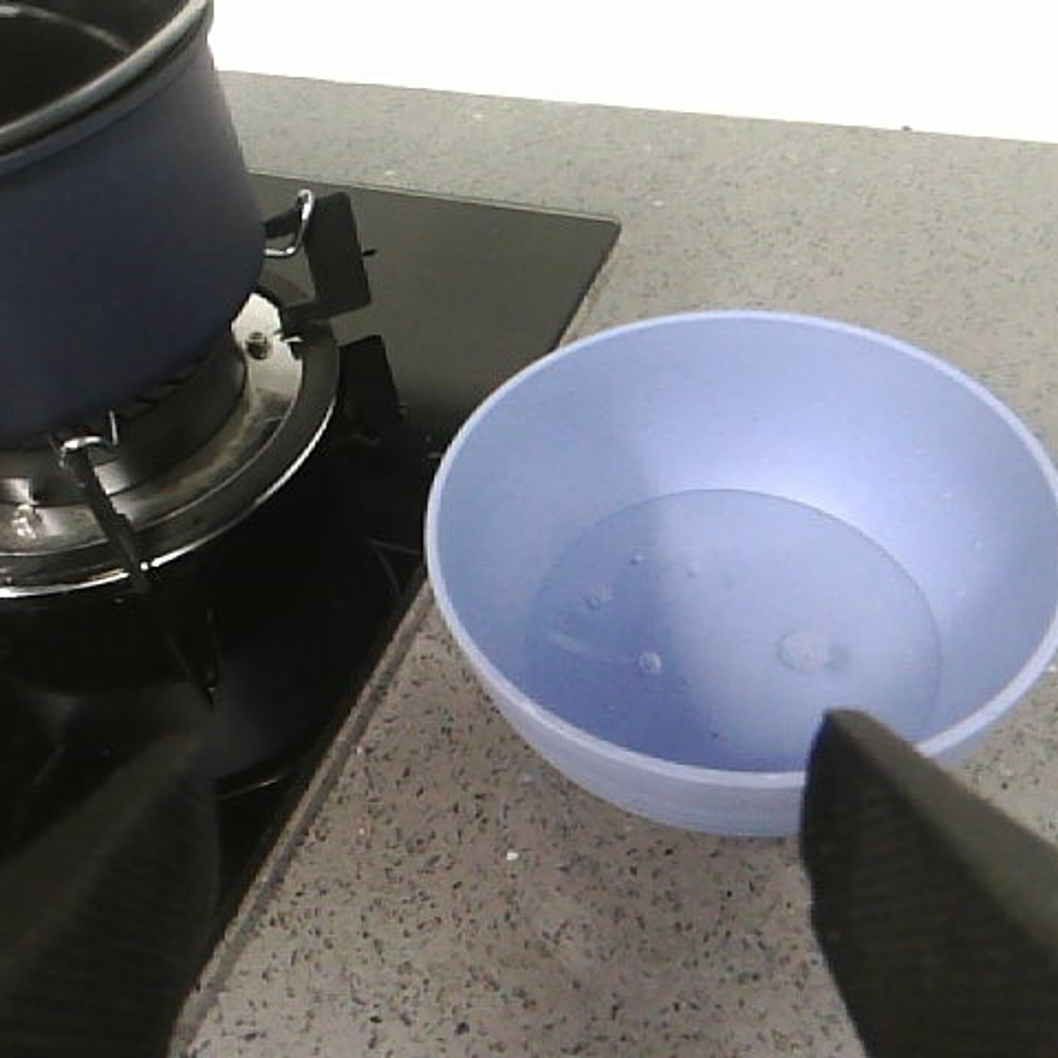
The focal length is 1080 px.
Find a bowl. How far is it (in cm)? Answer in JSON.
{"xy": [719, 527], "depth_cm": 32.5}
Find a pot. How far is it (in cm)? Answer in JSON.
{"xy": [34, 221], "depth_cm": 26.8}
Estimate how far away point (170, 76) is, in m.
0.274
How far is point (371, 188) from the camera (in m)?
0.503
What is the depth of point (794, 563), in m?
0.315
